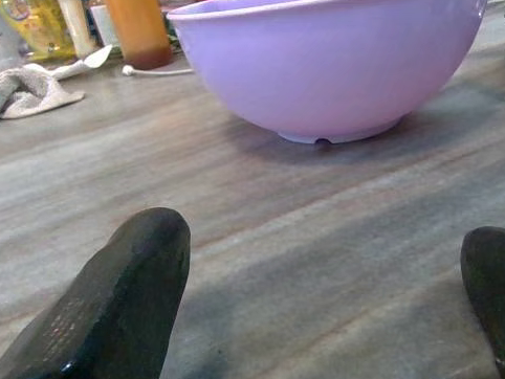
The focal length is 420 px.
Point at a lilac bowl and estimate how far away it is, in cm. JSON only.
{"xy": [330, 58], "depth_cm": 14.7}
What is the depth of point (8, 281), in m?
0.140
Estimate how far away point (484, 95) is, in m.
0.215
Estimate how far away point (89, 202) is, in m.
0.184
